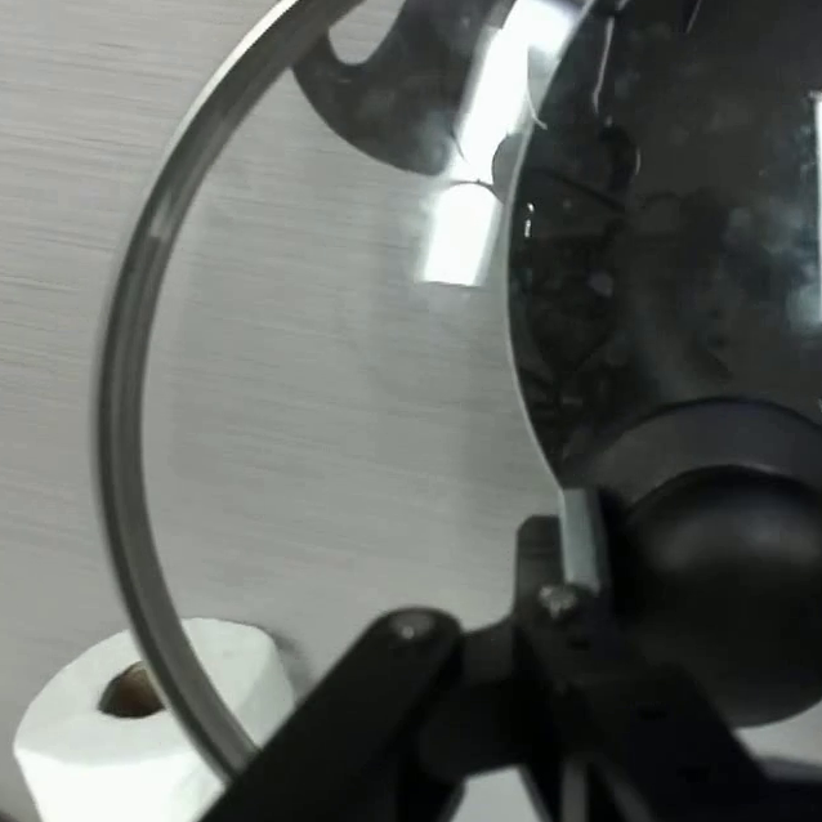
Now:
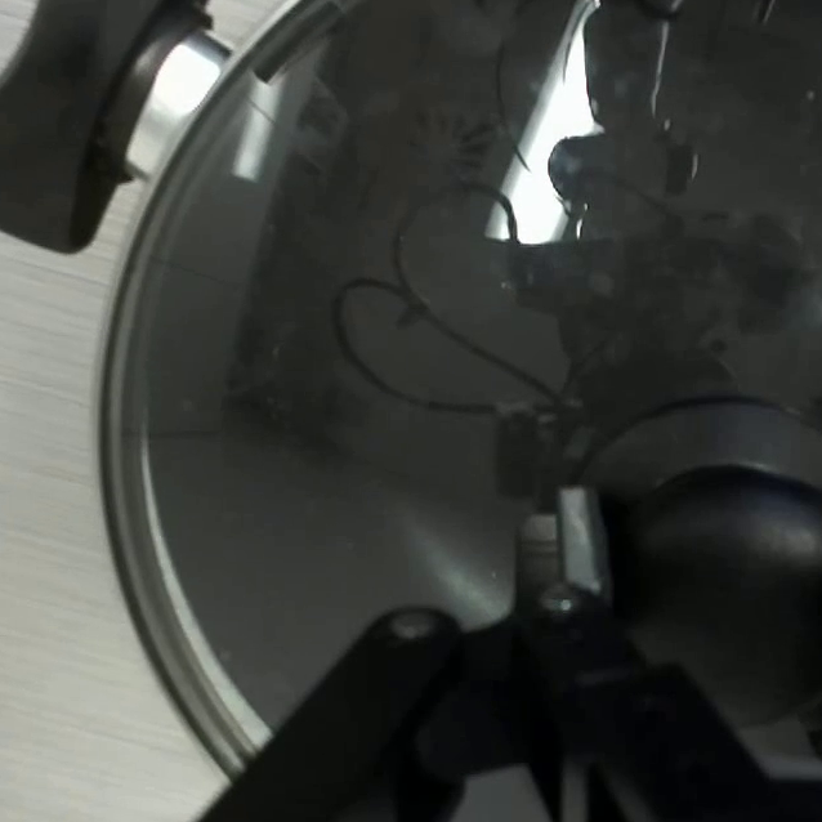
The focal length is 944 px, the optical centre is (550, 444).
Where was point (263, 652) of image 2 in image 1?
hidden
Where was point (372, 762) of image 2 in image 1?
on the gripper
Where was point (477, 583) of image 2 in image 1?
hidden
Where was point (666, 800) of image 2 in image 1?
on the gripper
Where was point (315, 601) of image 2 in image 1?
hidden
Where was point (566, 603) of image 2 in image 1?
on the gripper
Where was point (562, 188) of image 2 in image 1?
out of view
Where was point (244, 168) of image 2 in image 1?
hidden
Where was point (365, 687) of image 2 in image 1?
on the gripper
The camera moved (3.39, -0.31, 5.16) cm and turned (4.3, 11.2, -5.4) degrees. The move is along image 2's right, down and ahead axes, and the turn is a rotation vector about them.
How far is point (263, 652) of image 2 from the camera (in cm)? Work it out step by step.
In image 1: hidden, so can't triangulate
Depth by eye ≈ 21.1 cm
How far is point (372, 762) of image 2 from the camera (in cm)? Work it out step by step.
In image 1: it moves with the camera, so can't triangulate
Depth by eye ≈ 9.4 cm
